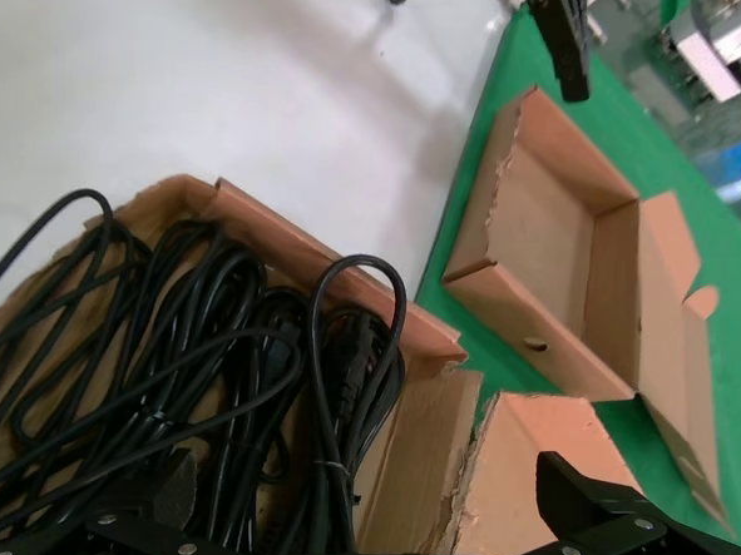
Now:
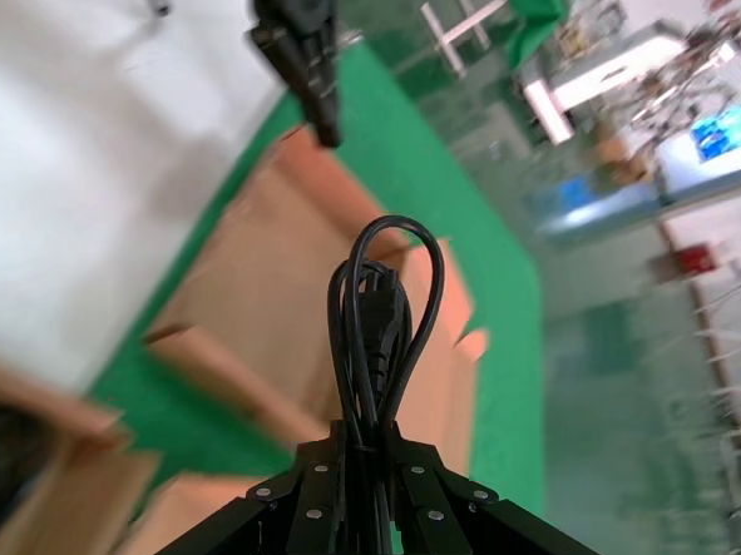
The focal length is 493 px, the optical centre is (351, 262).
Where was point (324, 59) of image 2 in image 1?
[581, 13]
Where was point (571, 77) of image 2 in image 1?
[735, 24]
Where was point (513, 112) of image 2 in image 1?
[662, 74]
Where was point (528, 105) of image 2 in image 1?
[683, 63]
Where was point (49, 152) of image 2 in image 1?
[344, 126]
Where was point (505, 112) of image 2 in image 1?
[653, 75]
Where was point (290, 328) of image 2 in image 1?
[542, 277]
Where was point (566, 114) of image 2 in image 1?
[732, 67]
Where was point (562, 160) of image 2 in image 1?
[724, 123]
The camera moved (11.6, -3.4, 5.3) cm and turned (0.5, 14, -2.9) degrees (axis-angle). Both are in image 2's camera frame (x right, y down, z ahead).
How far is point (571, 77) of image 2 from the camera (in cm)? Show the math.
Match in image 1: (735, 24)
Lens distortion: small
Corrected for the turn = (735, 24) rotated by (-0.5, -14, 2.9) degrees = (578, 76)
Disparity in x = 578 - 571 = 7 px, too small to triangulate
Estimated depth ≈ 409.1 cm
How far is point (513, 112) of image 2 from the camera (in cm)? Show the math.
Match in image 1: (662, 74)
Lens distortion: small
Corrected for the turn = (662, 74) rotated by (-0.5, -14, 2.9) degrees = (521, 111)
Disparity in x = 521 - 513 = 8 px, too small to triangulate
Estimated depth ≈ 427.5 cm
